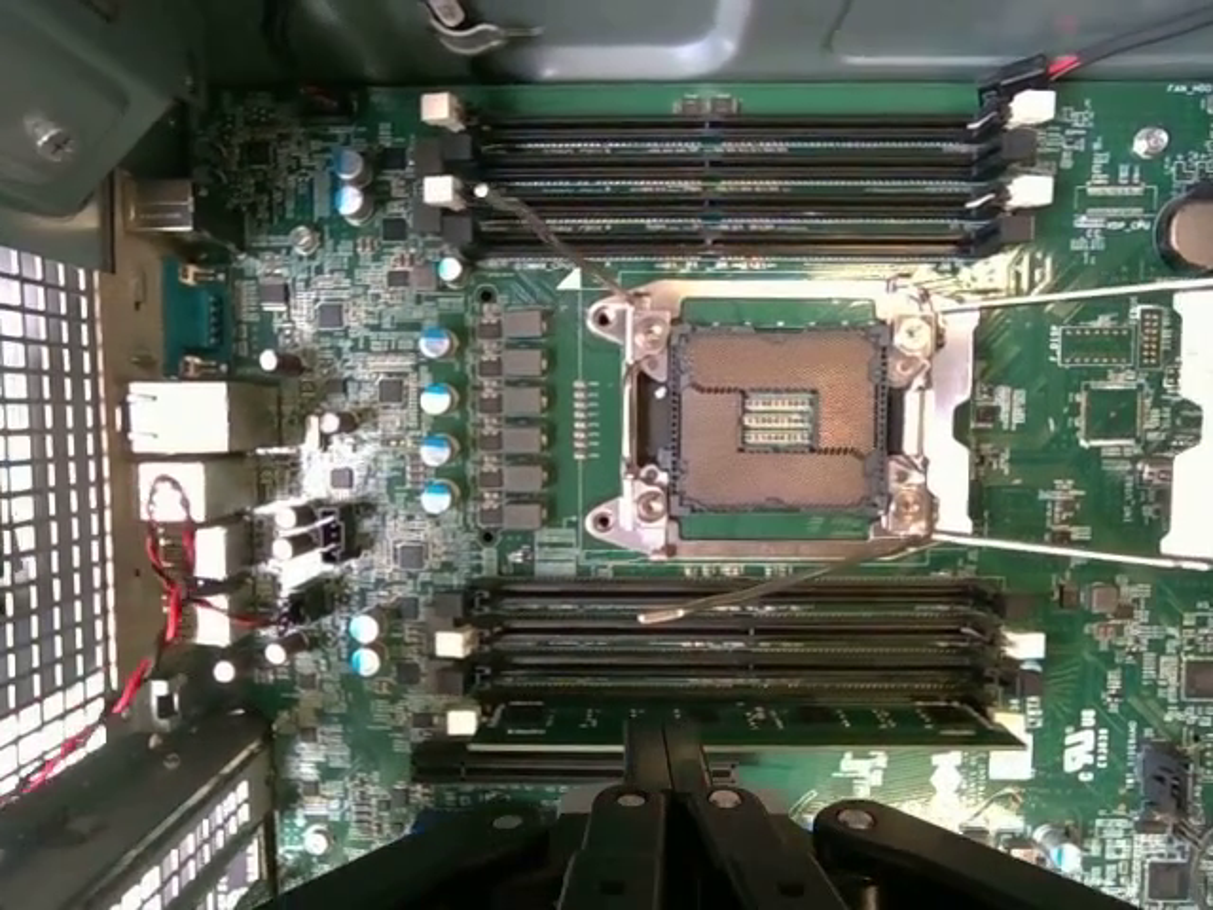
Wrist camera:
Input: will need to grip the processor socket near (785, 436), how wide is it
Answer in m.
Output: ~0.085 metres
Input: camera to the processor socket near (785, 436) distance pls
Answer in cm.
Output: ~20.5 centimetres
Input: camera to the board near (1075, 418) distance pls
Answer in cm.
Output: ~20.3 centimetres
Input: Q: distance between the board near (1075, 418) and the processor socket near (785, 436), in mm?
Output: ~80 millimetres
